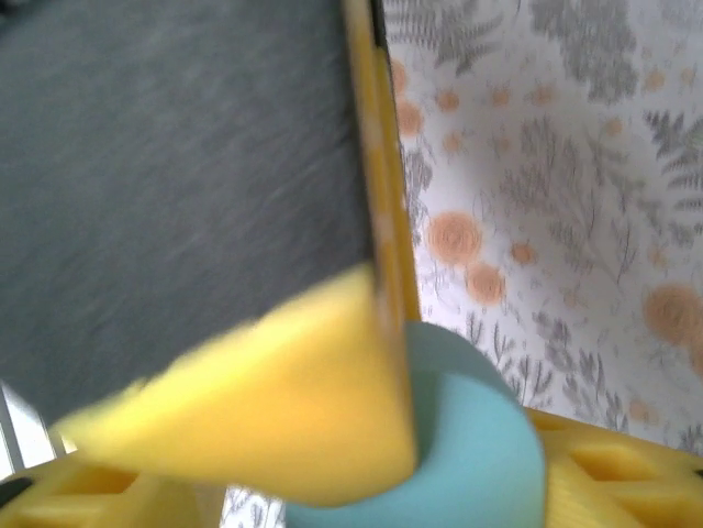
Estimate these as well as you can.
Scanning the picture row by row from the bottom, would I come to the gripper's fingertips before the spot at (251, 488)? no
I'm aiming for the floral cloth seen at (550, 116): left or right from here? right
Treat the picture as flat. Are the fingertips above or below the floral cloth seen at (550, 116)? below
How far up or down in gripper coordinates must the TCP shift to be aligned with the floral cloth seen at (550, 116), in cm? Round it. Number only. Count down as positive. -3
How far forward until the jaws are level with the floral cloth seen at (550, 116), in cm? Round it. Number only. 30
